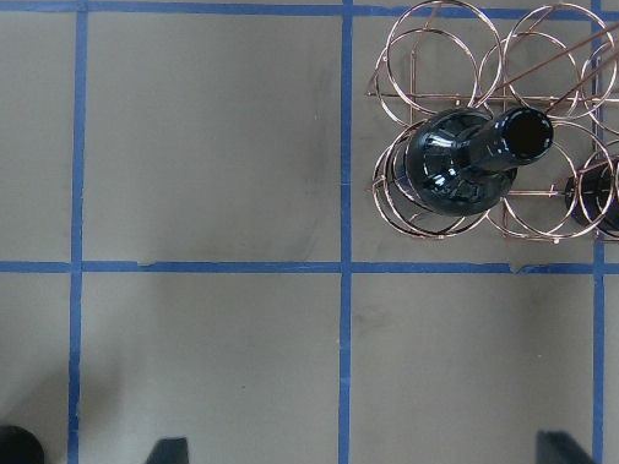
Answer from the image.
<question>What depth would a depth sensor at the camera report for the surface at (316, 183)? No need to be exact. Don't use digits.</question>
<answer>twenty-one inches</answer>
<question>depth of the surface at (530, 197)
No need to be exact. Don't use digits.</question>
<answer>twenty-one inches</answer>
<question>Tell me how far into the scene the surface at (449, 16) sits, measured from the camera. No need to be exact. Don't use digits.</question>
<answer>twenty-one inches</answer>
